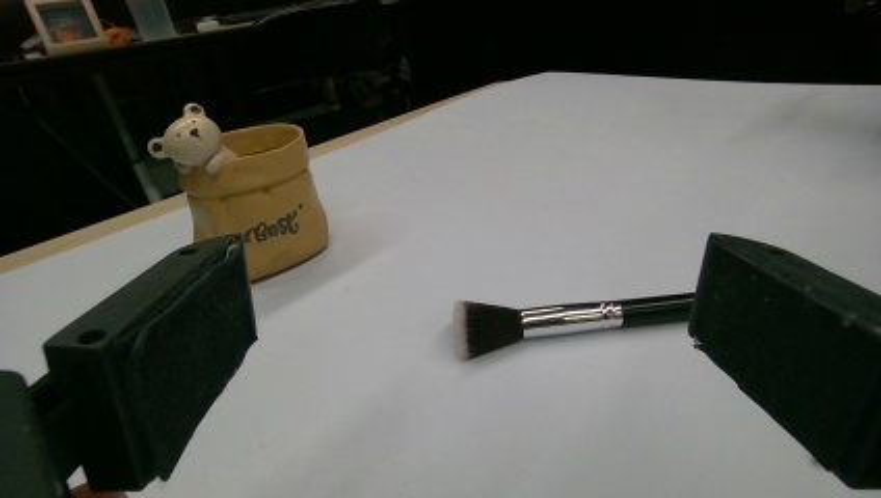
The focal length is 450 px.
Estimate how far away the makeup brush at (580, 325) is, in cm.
21.4
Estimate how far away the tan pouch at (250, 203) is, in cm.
26.1
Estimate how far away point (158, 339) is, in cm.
6.4
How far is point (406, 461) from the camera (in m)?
0.167
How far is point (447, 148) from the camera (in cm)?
45.5
